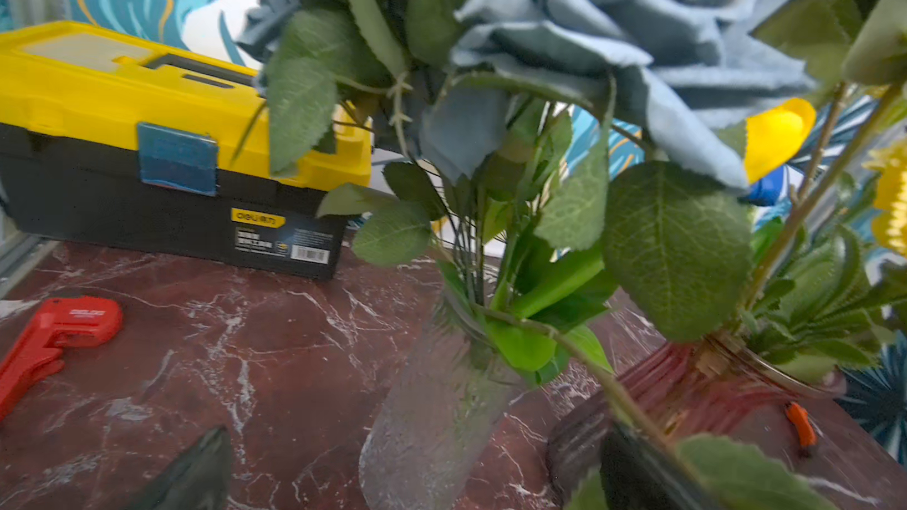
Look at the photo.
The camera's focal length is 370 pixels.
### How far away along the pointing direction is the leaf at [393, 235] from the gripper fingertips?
10.7 centimeters

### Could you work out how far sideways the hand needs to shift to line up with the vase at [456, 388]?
right: 2.4 centimeters

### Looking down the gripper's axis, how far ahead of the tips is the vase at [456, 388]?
9.6 centimeters

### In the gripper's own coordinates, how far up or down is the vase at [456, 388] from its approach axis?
down: 9.3 centimeters

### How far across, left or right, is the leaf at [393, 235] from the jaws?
left: 1.2 centimeters

